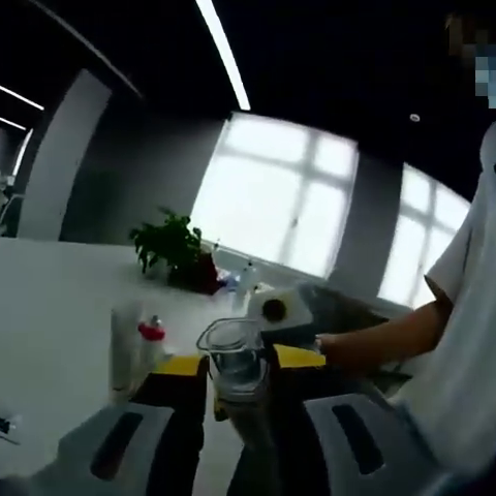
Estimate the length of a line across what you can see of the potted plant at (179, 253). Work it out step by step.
Physical size ≈ 30.9 cm
Edges: (142, 268), (200, 245)
Size in the image = √((200 - 142)² + (268 - 245)²) = 62 px
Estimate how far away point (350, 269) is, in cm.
224.8
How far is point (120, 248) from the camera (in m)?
1.425
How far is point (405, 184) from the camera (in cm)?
206.6
